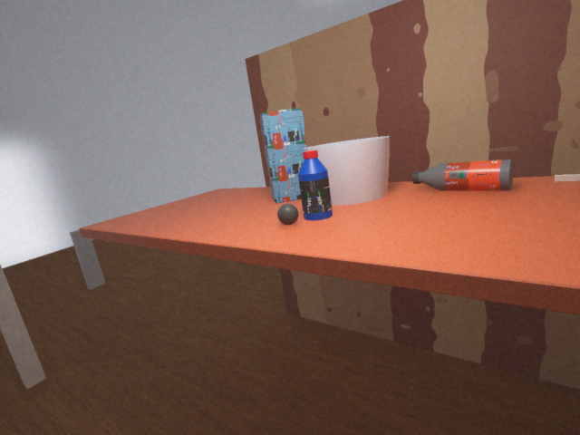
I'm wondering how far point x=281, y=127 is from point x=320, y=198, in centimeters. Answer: 29
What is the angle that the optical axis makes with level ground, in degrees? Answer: 14
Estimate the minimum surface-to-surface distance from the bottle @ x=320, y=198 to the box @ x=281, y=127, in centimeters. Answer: 18
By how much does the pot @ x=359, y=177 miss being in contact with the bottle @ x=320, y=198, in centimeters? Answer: 5
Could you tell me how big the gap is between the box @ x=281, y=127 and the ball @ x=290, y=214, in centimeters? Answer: 21
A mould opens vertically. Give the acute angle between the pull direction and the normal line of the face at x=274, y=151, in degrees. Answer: 90
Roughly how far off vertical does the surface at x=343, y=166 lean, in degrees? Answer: 6
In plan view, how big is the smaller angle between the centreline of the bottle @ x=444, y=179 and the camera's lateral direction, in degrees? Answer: 41
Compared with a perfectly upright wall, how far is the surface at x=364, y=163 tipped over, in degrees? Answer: 6
